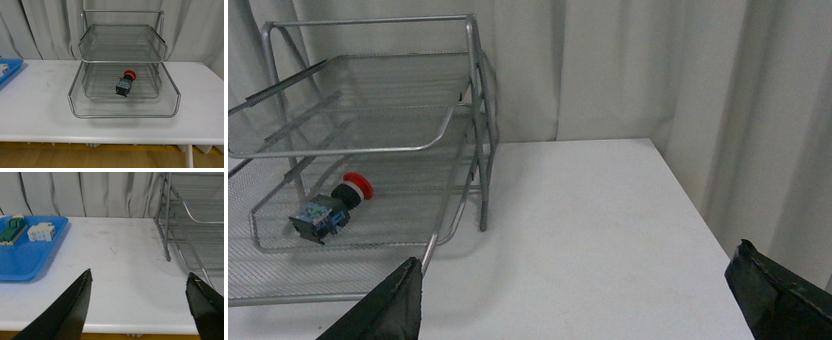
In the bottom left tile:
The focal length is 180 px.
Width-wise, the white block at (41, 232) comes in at 8.6 cm.
